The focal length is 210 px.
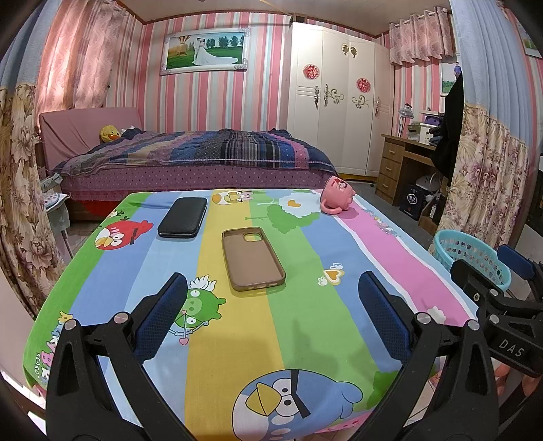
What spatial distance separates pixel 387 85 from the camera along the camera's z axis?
2254mm

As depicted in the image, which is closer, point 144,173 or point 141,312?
point 141,312

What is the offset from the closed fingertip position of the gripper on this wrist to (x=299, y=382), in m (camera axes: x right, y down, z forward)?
(0.027, 0.122, 0.019)

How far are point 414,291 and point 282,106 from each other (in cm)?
309.1

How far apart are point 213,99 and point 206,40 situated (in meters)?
1.021

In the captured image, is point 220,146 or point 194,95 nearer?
point 220,146

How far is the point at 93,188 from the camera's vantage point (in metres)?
1.071

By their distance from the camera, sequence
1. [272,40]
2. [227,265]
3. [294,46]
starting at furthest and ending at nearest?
[272,40]
[294,46]
[227,265]

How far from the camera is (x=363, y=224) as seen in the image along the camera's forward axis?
45.0cm

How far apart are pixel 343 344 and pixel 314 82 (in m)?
2.734

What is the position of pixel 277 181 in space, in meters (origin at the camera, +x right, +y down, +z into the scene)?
(0.034, -0.206, 1.236)

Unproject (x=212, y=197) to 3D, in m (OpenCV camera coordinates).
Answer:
(-0.150, -0.046, 0.518)

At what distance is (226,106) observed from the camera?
273.7 centimetres

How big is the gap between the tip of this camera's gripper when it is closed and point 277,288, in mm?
152

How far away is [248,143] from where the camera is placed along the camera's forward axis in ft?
4.097

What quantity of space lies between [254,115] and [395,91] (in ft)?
7.212

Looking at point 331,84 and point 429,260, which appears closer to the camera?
point 429,260

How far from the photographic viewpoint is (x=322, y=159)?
1.243m

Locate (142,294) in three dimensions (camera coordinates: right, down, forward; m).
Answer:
(-0.173, 0.106, 0.230)

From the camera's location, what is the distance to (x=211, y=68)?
2422mm

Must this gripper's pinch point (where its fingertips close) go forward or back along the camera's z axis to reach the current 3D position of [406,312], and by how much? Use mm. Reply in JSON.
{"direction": "back", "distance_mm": 64}

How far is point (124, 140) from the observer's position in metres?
1.785

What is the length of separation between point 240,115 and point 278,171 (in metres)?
2.080

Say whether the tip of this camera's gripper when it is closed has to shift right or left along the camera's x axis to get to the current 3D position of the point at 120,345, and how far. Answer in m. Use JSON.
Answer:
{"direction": "left", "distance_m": 0.050}

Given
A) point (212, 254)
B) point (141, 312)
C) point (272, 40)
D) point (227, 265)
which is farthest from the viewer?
point (272, 40)

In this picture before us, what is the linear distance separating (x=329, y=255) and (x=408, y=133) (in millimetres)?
2538

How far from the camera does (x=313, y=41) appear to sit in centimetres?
194.6
